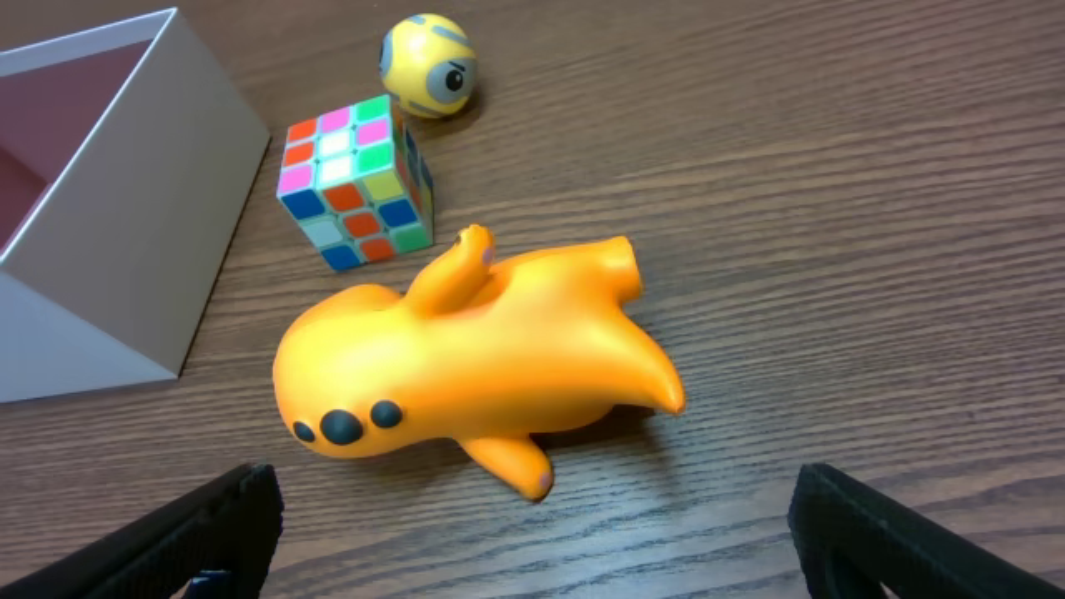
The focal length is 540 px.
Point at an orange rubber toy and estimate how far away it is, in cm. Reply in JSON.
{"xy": [466, 366], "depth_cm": 17.5}
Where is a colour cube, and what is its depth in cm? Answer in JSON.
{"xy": [355, 180], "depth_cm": 24.0}
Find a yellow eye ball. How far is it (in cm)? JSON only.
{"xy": [430, 65], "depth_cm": 30.2}
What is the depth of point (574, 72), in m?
0.341
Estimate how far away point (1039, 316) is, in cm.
19.4
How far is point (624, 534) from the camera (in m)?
0.183
